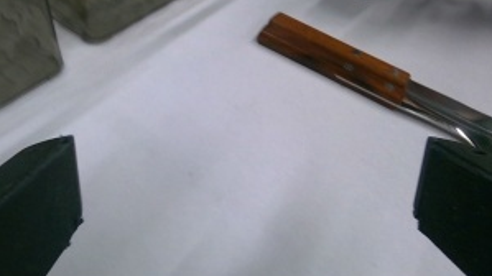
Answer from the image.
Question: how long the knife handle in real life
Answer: Roughly 0.097 m.

